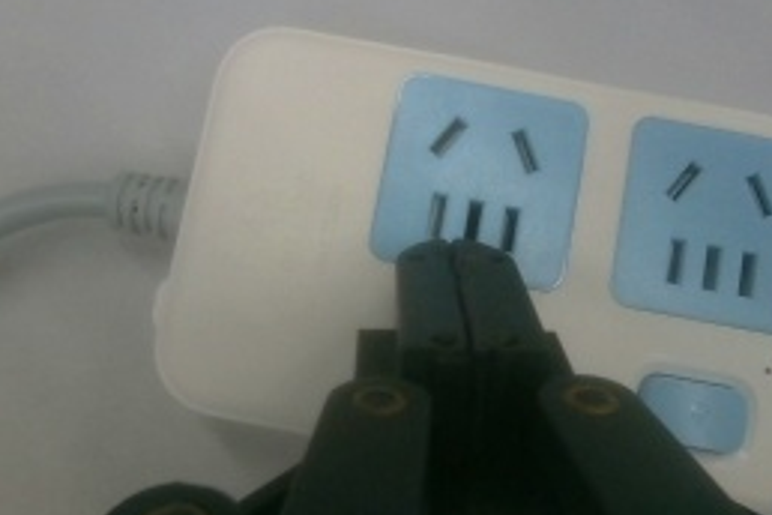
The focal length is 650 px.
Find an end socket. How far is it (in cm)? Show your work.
Position in the image: (477, 187)
Edges: (383, 161), (576, 199)
Span in pixels = sqrt((576 - 383)^2 + (199 - 161)^2) = 197 px
Physical span ≈ 3.5 cm
Distance from the camera = focal length * physical span / span in pixels = 650 * 3.5 / 197 = 11.5 cm
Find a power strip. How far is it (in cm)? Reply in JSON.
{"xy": [686, 238], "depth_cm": 11.3}
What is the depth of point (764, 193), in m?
0.114
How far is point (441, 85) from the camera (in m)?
0.117
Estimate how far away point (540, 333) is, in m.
0.077
